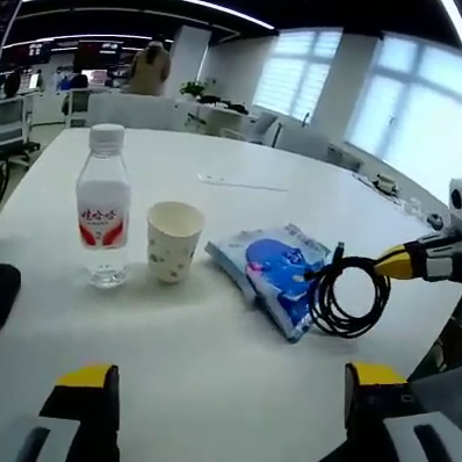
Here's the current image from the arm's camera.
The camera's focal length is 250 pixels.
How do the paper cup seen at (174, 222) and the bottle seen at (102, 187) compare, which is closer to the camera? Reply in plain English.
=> The bottle is in front.
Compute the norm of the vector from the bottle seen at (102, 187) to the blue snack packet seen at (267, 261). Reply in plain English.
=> ~0.239 m
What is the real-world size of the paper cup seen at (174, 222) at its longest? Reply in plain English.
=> 0.095 m, roughly.
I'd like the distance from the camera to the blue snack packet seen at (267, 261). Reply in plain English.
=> I'd estimate 0.347 m.
